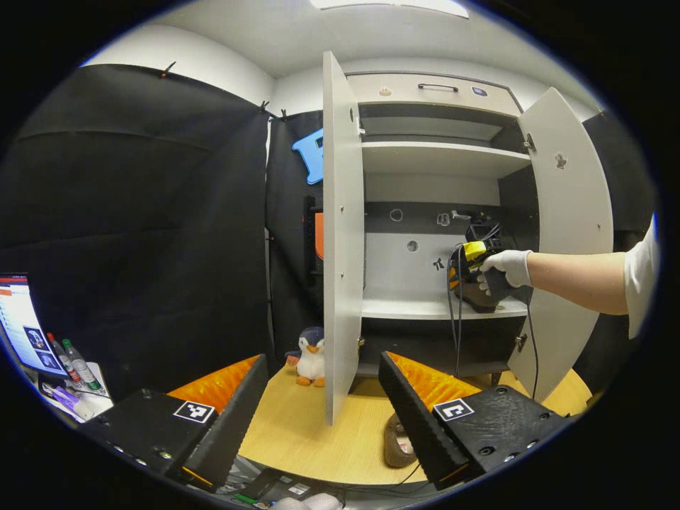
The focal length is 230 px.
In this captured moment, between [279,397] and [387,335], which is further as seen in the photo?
[387,335]

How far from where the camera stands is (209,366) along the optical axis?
0.79m

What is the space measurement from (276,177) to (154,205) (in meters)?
0.70

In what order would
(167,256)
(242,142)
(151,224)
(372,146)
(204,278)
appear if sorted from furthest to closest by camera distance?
(242,142) > (204,278) > (167,256) > (151,224) > (372,146)

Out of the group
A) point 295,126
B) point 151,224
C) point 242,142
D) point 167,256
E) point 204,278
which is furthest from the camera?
point 295,126

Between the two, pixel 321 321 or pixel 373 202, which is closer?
pixel 373 202

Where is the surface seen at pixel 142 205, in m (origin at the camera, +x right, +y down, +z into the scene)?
(-0.649, -0.192, 0.523)

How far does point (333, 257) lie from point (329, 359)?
0.544 feet

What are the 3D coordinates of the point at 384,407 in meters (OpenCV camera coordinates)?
(0.134, 0.478, 0.486)

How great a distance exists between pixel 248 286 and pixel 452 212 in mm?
979

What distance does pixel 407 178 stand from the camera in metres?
0.73

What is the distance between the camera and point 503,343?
510 mm

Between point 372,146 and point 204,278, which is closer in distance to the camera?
point 372,146

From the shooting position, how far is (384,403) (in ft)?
1.66

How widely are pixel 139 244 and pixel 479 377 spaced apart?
1231 millimetres

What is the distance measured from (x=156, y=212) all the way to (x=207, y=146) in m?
0.39

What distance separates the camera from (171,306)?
0.65 meters

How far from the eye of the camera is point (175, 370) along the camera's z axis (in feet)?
2.01

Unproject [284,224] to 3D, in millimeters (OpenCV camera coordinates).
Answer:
(-294, -183, 1170)

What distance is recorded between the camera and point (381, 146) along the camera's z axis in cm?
48.8

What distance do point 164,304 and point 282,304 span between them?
69.7cm

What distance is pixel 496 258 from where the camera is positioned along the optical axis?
0.35 metres

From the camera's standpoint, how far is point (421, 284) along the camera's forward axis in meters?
0.76
